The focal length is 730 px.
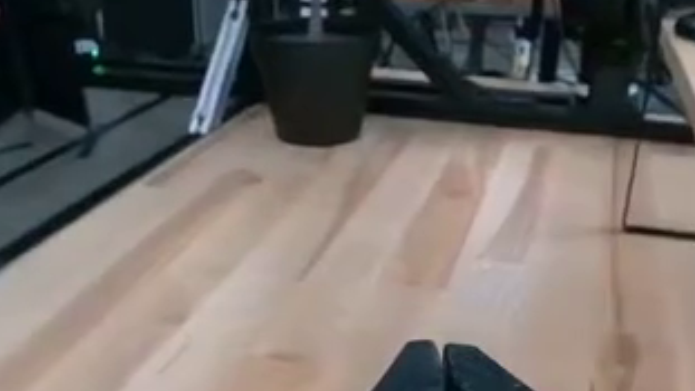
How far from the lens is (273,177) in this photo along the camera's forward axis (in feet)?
1.985

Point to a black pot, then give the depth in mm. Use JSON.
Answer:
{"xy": [316, 83], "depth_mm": 641}

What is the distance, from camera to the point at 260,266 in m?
0.468

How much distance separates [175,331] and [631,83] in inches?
19.20

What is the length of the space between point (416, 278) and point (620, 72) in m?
0.350

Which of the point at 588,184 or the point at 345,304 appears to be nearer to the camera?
the point at 345,304

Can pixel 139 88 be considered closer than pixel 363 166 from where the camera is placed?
No

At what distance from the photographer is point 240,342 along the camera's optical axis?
1.284 ft

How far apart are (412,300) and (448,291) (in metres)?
0.025

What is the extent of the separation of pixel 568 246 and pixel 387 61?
340 millimetres

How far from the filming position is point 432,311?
1.369 feet

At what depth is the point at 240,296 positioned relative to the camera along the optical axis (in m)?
0.436

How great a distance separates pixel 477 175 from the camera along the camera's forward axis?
608 mm

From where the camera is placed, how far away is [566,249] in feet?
1.597

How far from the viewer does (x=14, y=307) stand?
1.395ft

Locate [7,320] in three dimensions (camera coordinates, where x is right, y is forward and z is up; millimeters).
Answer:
(-189, 413, -71)

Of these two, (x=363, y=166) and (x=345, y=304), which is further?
(x=363, y=166)

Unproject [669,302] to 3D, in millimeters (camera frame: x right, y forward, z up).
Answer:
(191, 421, -64)
